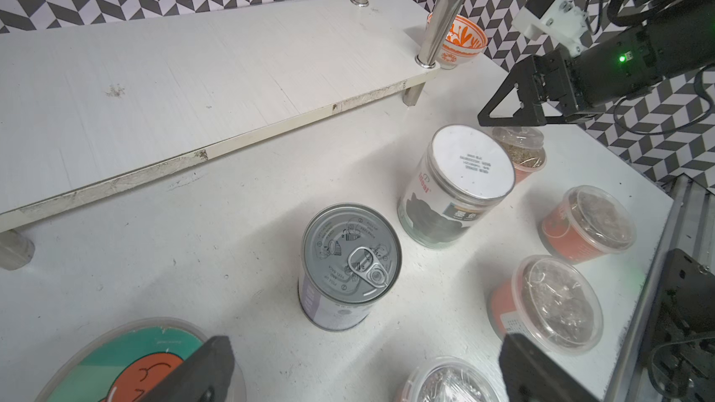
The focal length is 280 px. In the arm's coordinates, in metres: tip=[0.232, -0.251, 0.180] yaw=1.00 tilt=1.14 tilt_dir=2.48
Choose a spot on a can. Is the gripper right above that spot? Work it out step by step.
Can: at (350, 257)
Going straight down, the gripper lands at: (309, 381)
Error right in the image: about 0.018 m
Error up in the image: about 0.064 m
Image right, in the arm's axes = (cos(yaw), sin(yaw)) = (cos(1.00), sin(1.00)) = (0.540, 0.841)
Image up, in the arm's axes = (-sin(yaw), cos(yaw)) = (-0.841, 0.540)
Move = error right * image right + error up * image up = 0.018 * (0.540, 0.841) + 0.064 * (-0.841, 0.540) = (-0.044, 0.050) m
Goal = tip + move = (0.232, -0.251) + (-0.044, 0.050) = (0.188, -0.201) m
Distance to move = sqrt((-0.044)^2 + 0.050^2) = 0.067 m
Lined up (within 0.02 m)? 0.067 >= 0.02, so no
